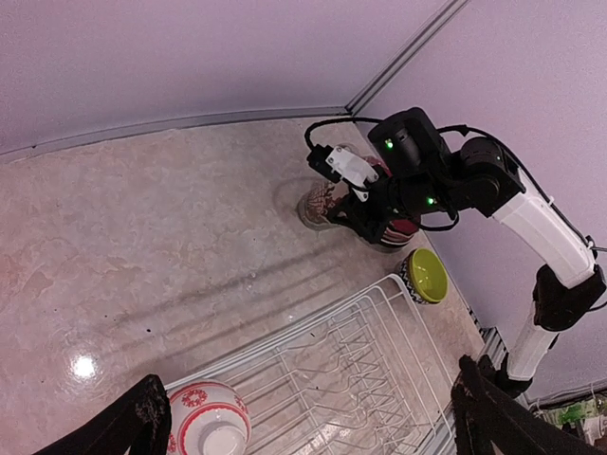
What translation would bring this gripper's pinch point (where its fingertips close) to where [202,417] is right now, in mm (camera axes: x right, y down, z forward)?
(-101, 135, 189)

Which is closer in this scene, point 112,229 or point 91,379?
point 91,379

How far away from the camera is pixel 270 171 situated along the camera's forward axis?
2.015 ft

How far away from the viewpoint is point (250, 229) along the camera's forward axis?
1.737 feet

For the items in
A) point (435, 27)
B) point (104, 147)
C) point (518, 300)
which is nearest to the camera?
point (104, 147)

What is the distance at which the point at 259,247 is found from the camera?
0.523 meters

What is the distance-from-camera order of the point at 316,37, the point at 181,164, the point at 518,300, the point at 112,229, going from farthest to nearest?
the point at 518,300
the point at 316,37
the point at 181,164
the point at 112,229

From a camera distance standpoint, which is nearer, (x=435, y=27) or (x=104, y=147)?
(x=104, y=147)

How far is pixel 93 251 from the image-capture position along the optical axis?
1.237 ft

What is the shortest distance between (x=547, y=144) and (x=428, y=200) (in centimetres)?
47.9

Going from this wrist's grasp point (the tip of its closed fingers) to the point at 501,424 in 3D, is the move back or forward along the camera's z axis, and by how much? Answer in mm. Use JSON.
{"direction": "back", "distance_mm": 30}

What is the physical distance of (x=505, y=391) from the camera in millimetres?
547

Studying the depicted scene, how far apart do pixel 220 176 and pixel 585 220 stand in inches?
30.38

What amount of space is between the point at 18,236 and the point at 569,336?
1115 millimetres

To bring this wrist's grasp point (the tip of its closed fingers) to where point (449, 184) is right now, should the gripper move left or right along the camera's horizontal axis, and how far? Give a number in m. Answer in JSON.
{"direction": "right", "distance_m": 0.155}

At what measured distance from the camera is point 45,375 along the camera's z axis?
0.277m

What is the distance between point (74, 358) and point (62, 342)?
0.95 inches

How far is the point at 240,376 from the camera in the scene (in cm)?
41.0

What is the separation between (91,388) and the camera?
11.88 inches

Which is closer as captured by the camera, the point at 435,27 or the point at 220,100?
the point at 220,100

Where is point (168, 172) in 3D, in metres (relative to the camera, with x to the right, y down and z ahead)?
(-0.215, -0.089, 0.495)

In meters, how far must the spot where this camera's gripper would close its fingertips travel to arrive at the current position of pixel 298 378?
0.394

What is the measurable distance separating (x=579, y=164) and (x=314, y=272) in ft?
2.026

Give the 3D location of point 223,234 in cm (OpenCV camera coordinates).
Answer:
(-12.3, 1.0, 49.9)

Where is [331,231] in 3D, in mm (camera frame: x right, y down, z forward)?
(50, 6, 623)

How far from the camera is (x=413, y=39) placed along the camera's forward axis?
717 millimetres

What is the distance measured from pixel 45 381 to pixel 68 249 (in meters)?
0.170
